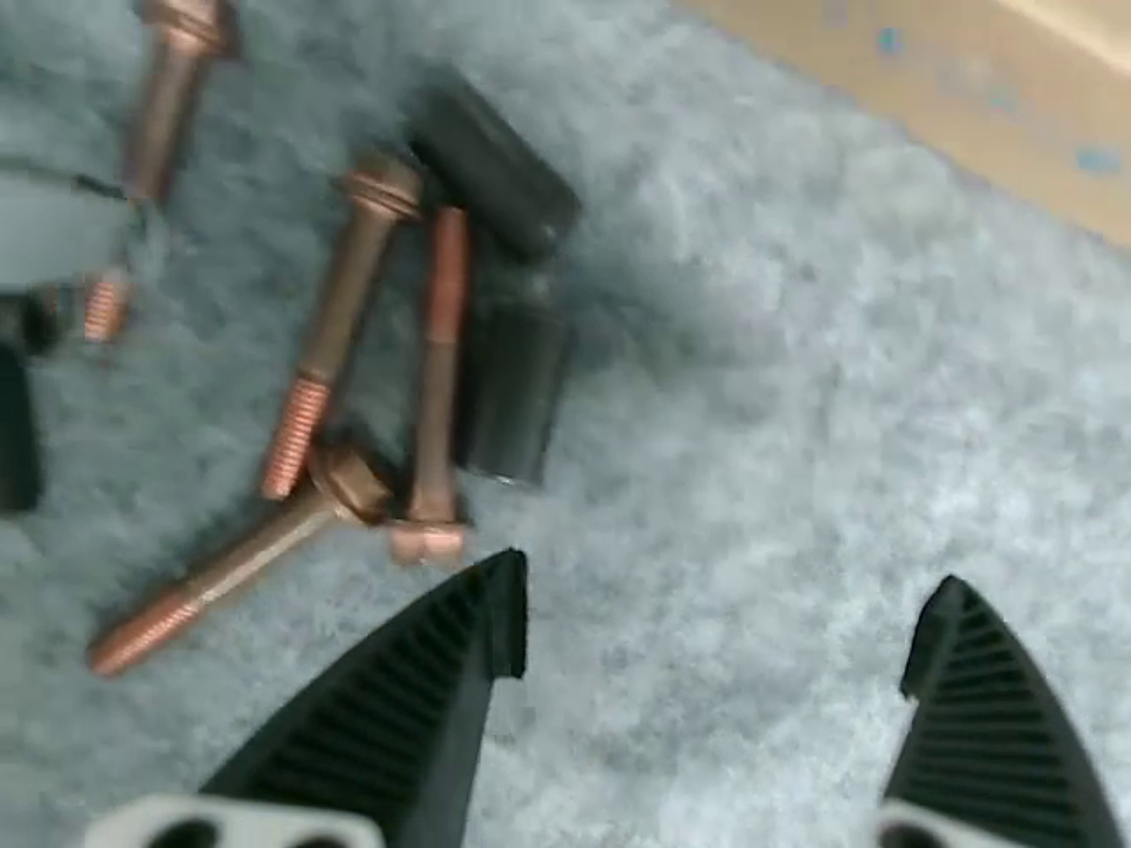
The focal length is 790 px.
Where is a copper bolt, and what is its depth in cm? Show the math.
Location: (382, 186)
Edge pixels: (312, 439), (391, 157)
Span in pixels = sqrt((391 - 312)**2 + (439 - 157)**2) = 293 px
True span ~ 6.1 cm
Depth = focal length * true span / span in pixels = 790 * 6.1 / 293 = 16.4 cm
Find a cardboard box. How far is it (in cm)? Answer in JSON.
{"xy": [1015, 87], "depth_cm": 14.1}
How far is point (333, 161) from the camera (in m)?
0.172
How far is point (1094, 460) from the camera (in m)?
0.177
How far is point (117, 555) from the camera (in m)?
0.174
